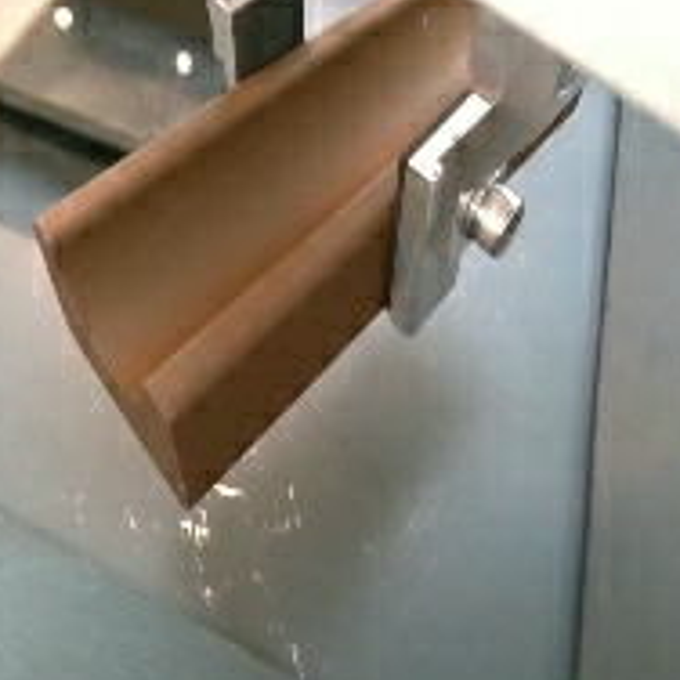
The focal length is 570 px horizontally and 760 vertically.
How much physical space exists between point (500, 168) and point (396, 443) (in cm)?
12.9

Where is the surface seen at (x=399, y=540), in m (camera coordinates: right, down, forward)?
(0.022, 0.056, 0.211)

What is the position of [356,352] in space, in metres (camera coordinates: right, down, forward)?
(0.007, 0.004, 0.245)

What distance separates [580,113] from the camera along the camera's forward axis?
326 millimetres

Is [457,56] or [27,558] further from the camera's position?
[27,558]

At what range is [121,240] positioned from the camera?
0.351 ft

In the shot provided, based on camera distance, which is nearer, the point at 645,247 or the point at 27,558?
the point at 27,558

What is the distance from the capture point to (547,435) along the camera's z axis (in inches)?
9.28

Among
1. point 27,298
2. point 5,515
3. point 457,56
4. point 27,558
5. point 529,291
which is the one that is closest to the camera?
point 457,56

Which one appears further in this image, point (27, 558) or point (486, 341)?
point (486, 341)

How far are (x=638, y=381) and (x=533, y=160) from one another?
116 mm

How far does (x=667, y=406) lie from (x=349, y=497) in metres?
0.12

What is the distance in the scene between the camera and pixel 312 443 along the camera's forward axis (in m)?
0.23

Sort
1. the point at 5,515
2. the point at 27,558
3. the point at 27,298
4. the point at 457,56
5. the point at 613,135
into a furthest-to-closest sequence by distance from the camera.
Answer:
the point at 613,135 → the point at 27,298 → the point at 5,515 → the point at 27,558 → the point at 457,56

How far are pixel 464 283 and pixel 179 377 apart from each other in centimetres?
19.3

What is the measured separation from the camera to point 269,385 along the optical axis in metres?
0.11

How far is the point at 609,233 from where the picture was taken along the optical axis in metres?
0.29

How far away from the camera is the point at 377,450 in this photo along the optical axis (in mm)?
226

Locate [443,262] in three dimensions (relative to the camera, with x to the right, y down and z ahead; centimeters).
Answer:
(2.2, -1.2, 12.1)

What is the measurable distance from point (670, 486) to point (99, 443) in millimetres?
207

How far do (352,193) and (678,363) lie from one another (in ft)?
0.53

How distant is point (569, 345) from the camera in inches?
10.08

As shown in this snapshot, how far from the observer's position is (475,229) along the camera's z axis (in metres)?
0.11
